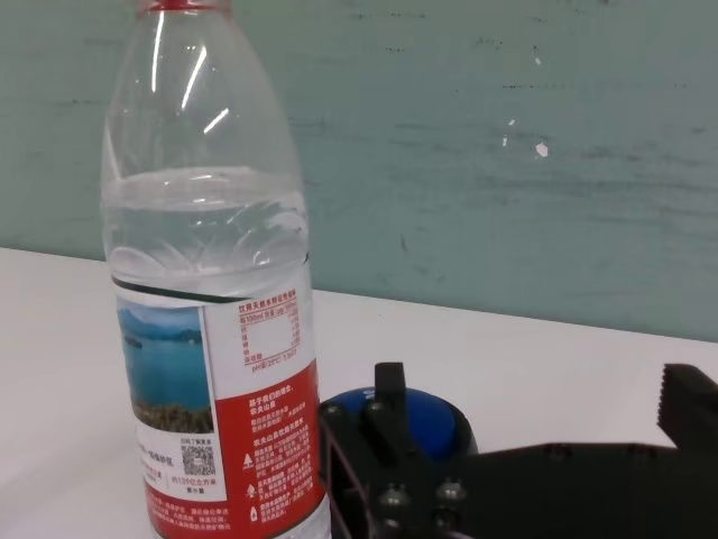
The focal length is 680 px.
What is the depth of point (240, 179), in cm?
19.7
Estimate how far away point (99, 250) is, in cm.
69.8
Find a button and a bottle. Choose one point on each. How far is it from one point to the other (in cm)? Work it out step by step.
Button: pixel (425, 414), depth ≈ 30.2 cm
Bottle: pixel (208, 282), depth ≈ 19.6 cm
Gap in the image plane ≈ 9.3 cm
Depth gap = 30.2 - 19.6 = 10.6 cm
Total distance = √(gap in the image plane² + depth gap²) = √(9.3² + 10.6²) = 14.1 cm
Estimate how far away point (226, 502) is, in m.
0.216
